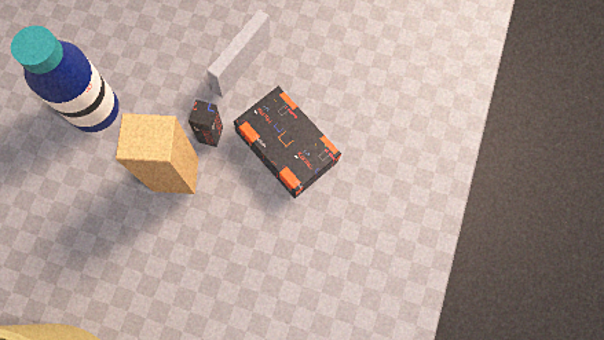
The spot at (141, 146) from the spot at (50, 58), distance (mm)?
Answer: 88 millimeters
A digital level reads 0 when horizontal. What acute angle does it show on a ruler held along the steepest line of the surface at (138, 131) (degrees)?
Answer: 0 deg
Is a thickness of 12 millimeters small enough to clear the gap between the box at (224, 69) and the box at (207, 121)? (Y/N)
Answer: Y
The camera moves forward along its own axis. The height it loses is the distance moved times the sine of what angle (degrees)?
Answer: 75 deg
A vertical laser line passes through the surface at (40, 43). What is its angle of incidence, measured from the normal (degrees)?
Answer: 0 deg
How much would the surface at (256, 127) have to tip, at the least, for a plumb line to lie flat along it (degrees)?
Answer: 90 deg
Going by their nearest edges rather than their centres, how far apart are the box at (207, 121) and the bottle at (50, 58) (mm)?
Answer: 79 millimeters
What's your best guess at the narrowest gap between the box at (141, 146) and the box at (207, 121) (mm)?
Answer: 14 millimeters
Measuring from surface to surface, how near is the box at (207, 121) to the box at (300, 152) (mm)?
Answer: 12 millimeters
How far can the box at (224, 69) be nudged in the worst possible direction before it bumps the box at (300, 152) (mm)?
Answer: 33 millimeters
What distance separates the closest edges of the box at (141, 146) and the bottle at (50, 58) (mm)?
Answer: 53 millimeters
